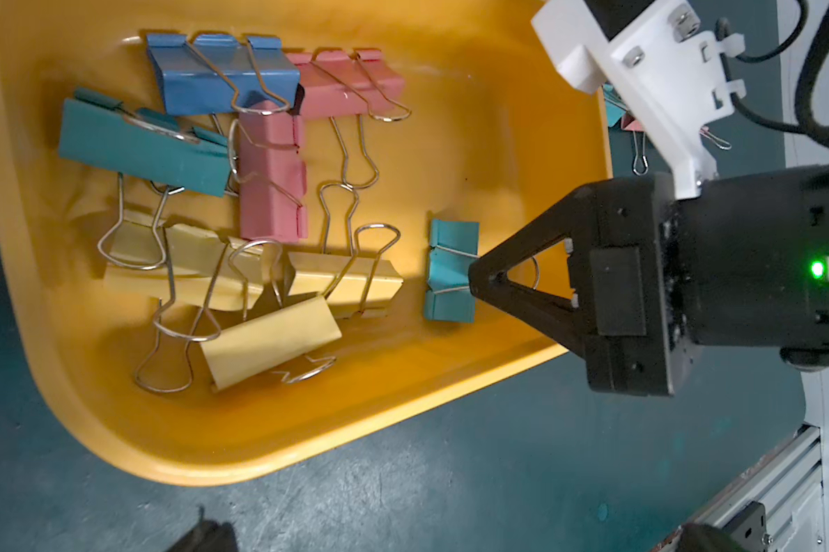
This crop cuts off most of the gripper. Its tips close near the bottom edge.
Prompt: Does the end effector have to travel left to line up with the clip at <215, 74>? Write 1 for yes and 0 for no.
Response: 1

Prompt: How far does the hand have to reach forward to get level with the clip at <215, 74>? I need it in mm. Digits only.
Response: 127

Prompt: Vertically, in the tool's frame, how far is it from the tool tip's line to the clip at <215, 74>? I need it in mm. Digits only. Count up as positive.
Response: +75

